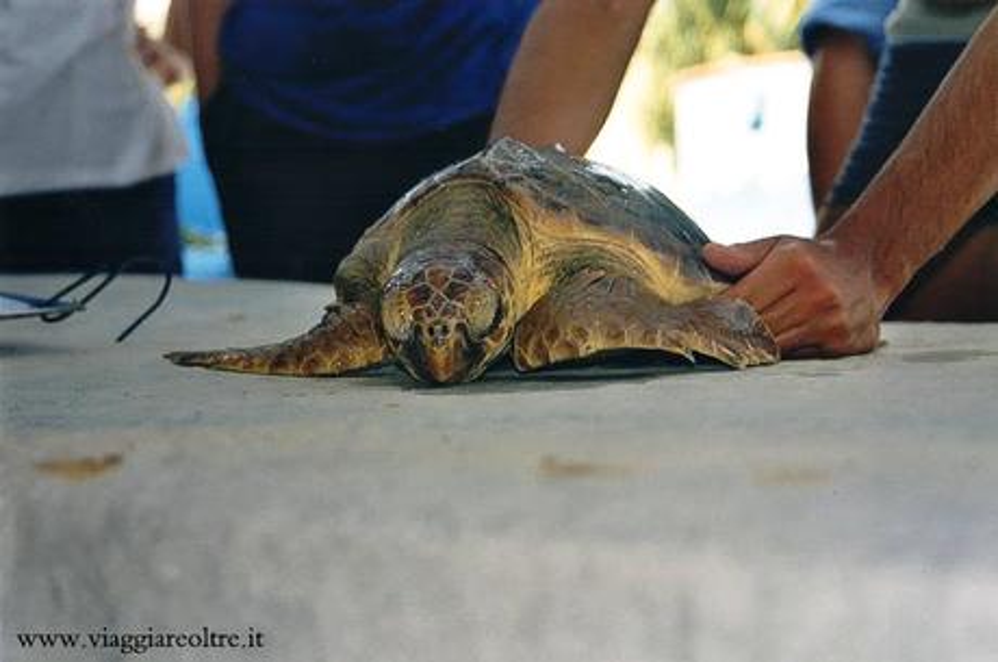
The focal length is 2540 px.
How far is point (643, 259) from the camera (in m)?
1.77
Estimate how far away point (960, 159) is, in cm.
178.1
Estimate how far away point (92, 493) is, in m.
1.41
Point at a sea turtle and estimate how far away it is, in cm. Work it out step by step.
Pixel: (515, 278)
Edges: (168, 357), (701, 261)
Apparent size = sqrt((701 - 168)**2 + (357 - 261)**2) = 542 px
Real size ~ 37.0 cm
Distance from the camera = focal length * real size / apparent size = 2540 * 37.0 / 542 = 173.4 cm
